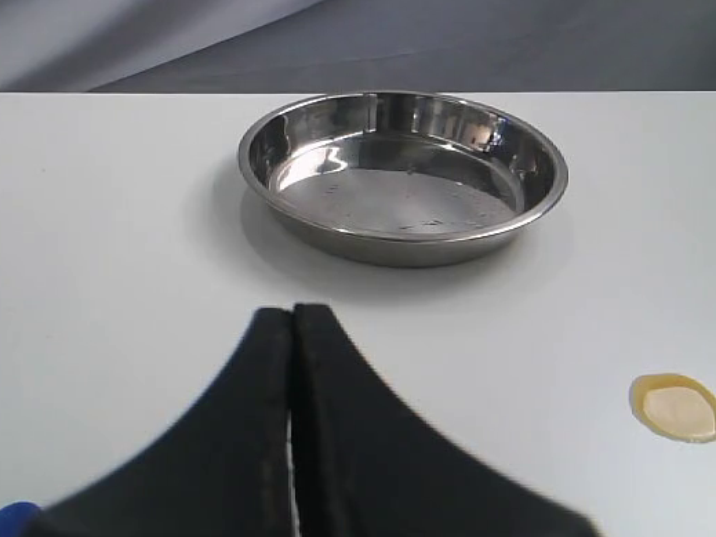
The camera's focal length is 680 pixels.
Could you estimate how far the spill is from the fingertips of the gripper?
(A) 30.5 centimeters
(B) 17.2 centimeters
A
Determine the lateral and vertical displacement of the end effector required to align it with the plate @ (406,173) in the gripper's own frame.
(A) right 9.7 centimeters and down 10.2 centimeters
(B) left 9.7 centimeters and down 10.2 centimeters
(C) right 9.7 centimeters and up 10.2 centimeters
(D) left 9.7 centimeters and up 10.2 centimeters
A
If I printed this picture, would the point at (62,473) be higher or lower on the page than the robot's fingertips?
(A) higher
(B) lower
B
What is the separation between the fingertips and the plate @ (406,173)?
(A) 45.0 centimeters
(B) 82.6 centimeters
A
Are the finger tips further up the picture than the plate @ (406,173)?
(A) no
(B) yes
A
